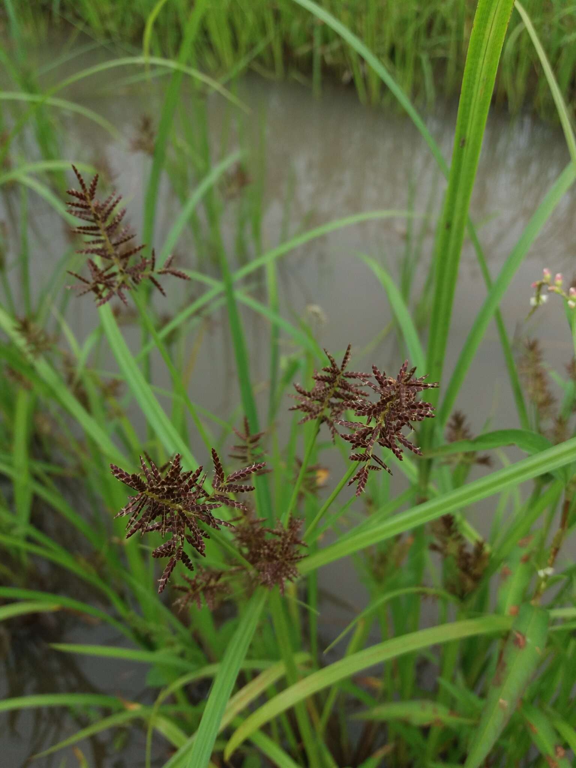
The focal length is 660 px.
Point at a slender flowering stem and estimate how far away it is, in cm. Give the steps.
Pixel: (302, 471)
Edges: (284, 521), (320, 419)
Size in pixels = sqrt((320 - 284)^2 + (521 - 419)^2) = 108 px
True size ≈ 3.6 cm
Distance = focal length * true size / size in pixels = 660 * 3.6 / 108 = 22.0 cm
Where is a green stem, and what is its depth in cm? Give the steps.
Pixel: (330, 499)
Edges: (304, 540), (355, 462)
Size in pixels = sqrt((355 - 304)^2 + (540 - 462)^2) = 93 px
True size ≈ 2.8 cm
Distance = focal length * true size / size in pixels = 660 * 2.8 / 93 = 19.9 cm
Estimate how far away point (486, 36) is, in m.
0.20
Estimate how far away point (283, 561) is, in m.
0.23
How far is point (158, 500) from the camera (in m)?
0.16
